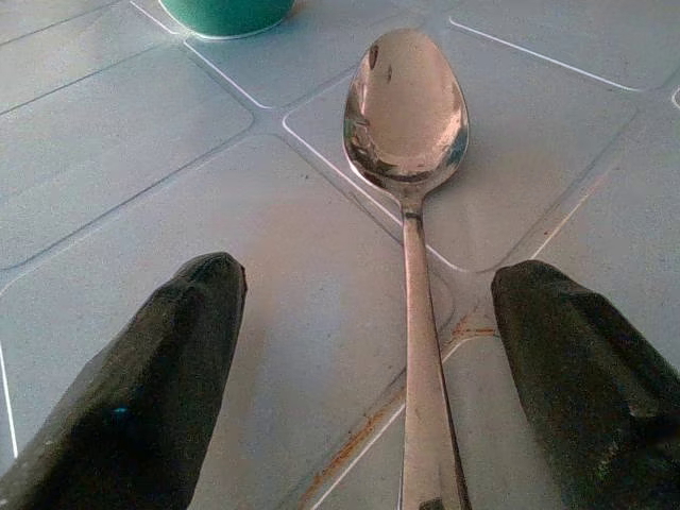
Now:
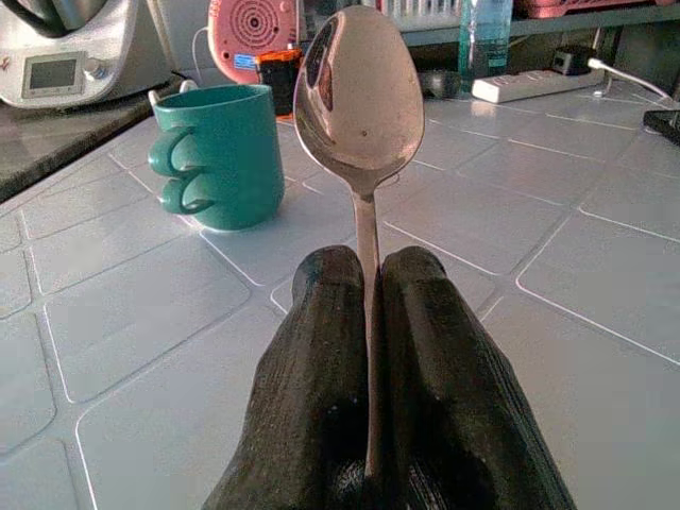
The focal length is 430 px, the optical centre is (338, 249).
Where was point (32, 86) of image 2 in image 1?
out of view
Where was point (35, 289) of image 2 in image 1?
out of view
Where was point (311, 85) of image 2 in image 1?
moved
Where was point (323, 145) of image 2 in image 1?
moved
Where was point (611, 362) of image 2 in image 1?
out of view
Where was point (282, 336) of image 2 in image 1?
on the gripper
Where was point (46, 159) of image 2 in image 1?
out of view
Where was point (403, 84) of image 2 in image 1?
moved
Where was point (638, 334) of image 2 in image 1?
out of view
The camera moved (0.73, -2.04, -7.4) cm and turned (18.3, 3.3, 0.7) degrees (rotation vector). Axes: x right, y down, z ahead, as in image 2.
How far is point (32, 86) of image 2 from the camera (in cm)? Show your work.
In image 1: out of view, so can't triangulate
Estimated depth ≈ 77.4 cm
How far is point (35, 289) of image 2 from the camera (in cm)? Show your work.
In image 1: out of view, so can't triangulate
Estimated depth ≈ 26.5 cm
